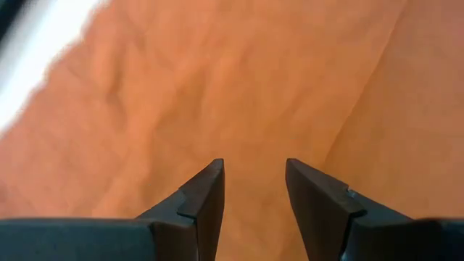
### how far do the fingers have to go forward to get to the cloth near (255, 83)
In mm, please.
65 mm along the approach axis.

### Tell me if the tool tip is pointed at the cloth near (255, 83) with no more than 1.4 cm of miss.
no

